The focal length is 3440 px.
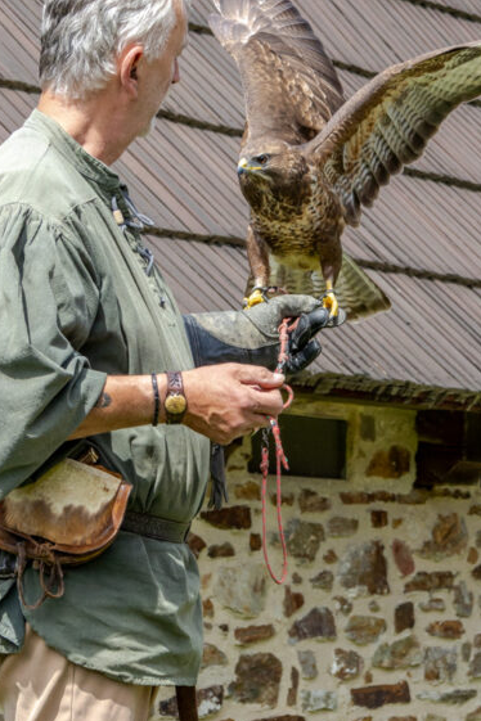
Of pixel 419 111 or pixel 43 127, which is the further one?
pixel 419 111

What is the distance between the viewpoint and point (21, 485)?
5.08 meters

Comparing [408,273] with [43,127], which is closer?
[43,127]

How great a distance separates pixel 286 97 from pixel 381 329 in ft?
6.58

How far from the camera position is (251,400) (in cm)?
511

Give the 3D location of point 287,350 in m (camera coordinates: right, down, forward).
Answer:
(0.08, -0.02, 5.70)

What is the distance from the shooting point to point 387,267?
1205 cm

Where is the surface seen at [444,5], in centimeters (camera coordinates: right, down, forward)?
(87, -152, 1481)

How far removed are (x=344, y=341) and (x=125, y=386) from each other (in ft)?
19.7

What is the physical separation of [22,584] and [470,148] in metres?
9.02

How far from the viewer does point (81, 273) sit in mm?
5125

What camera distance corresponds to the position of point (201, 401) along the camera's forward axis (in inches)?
199

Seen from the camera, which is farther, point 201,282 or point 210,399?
point 201,282

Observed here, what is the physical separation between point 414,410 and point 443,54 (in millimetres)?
4817

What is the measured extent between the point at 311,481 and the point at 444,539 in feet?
3.89

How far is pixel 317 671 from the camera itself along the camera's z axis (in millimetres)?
12484

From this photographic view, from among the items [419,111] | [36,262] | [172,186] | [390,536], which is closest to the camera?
[36,262]

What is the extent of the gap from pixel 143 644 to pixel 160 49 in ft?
2.99

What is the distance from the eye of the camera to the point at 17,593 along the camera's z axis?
17.0 feet

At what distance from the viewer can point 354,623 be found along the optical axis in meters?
12.8

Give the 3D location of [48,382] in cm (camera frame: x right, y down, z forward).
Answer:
(-27, 3, 484)

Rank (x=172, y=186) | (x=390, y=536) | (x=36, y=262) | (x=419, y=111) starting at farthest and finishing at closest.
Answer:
(x=390, y=536) → (x=172, y=186) → (x=419, y=111) → (x=36, y=262)

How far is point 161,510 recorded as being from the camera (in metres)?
5.40
